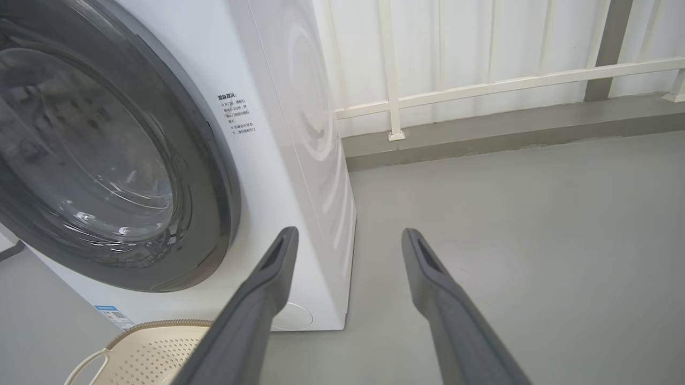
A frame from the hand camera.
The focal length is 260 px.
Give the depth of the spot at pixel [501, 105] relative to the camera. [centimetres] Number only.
107.7
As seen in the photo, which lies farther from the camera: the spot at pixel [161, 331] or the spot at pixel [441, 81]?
spot at pixel [441, 81]
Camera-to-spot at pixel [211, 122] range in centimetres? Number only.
29.5
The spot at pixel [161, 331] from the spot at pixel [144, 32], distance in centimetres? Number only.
51.0
